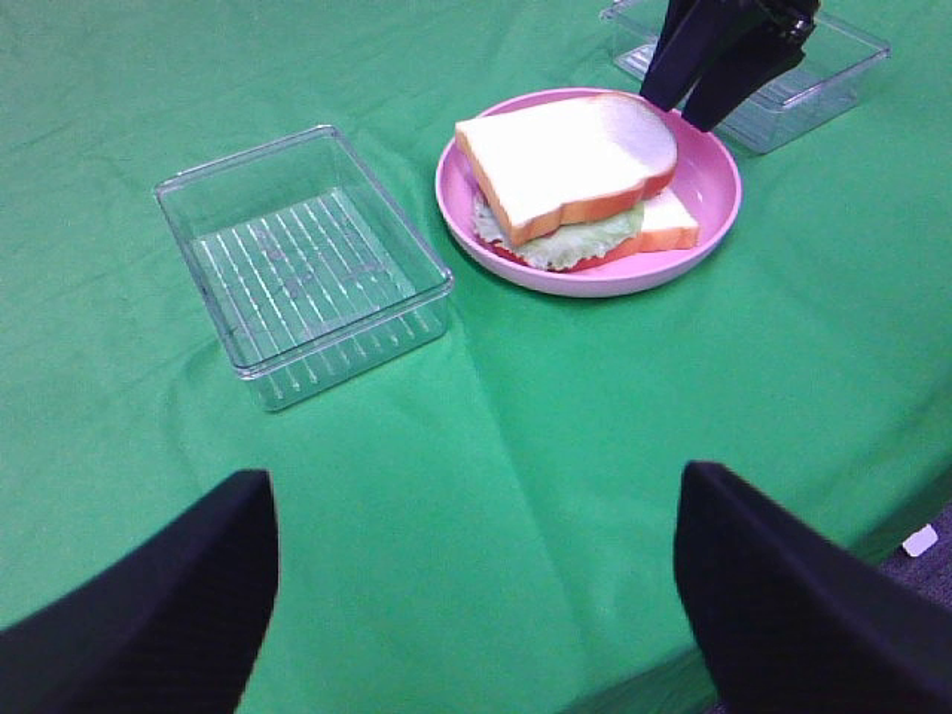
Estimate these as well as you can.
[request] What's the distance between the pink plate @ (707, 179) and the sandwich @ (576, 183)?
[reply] Around 0.112 m.
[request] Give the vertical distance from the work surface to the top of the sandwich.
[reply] Around 0.051 m.
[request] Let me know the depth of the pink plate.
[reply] Around 0.527 m.
